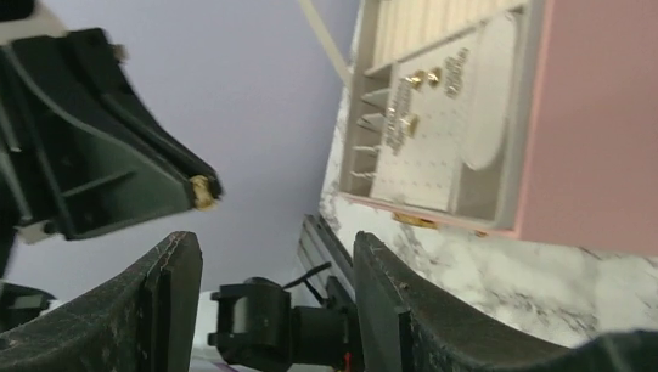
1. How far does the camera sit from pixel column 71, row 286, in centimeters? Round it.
I'd say 79 centimeters.
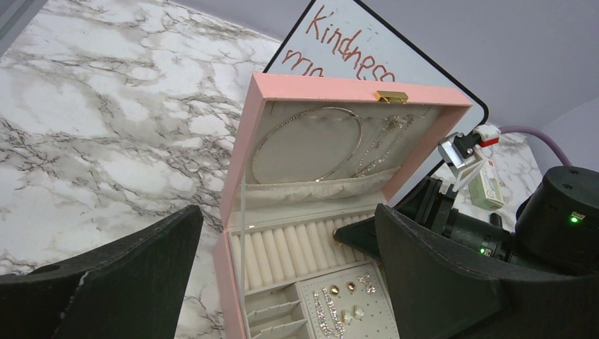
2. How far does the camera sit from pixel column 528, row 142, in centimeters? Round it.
I'd say 86 centimeters.
